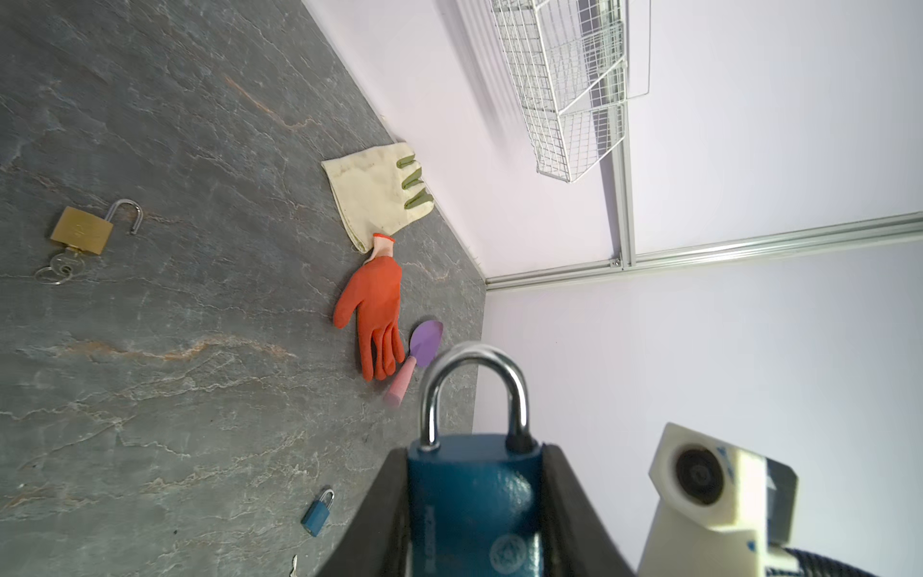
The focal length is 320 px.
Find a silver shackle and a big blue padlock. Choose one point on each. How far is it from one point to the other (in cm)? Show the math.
Silver shackle: pixel (466, 353), depth ≈ 9.1 cm
Big blue padlock: pixel (472, 475), depth ≈ 8.0 cm
Offset in the image plane ≈ 2.6 cm
Depth offset = 9.1 − 8.0 = 1.1 cm
Straight-line distance = √(offset in the image plane² + depth offset²) = √(2.6² + 1.1²) = 2.8 cm
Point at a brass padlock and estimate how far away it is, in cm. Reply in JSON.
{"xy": [84, 231], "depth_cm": 22.8}
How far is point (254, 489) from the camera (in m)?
0.32
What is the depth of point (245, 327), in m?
0.33
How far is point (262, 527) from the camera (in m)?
0.32
